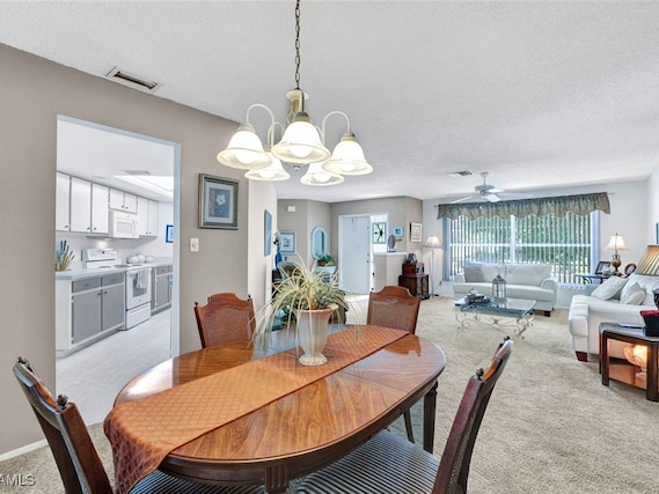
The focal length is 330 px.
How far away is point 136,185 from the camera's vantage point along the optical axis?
5097 millimetres

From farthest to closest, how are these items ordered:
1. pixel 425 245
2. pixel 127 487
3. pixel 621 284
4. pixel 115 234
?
pixel 425 245 > pixel 115 234 > pixel 621 284 > pixel 127 487

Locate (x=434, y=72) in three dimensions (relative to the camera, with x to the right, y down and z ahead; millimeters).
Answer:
(672, -1117, 2095)

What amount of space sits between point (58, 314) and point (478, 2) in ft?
14.6

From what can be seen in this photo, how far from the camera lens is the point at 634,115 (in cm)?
278

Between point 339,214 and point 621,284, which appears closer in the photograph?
point 621,284

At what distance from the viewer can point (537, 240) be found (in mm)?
6626

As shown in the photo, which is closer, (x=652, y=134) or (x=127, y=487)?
(x=127, y=487)

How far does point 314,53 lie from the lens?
1.87m

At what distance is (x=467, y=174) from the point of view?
16.3 feet

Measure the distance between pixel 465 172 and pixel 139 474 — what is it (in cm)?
505

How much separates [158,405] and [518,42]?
2380mm

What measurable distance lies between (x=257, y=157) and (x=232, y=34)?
73 centimetres

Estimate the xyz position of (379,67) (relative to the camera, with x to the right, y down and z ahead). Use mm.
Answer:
(308, -1115, 2032)

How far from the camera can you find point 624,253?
18.7ft

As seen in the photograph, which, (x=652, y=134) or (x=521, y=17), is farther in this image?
(x=652, y=134)

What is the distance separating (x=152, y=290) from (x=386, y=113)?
4886 mm

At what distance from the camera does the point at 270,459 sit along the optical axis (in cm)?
81

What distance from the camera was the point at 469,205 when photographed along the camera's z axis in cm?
718

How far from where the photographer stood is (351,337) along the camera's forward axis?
6.07 ft

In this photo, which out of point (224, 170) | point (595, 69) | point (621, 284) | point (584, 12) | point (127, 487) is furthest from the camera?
point (621, 284)

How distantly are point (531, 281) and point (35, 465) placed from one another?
22.7 feet

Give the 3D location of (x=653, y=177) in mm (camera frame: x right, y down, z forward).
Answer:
(4769, -1023, 4868)
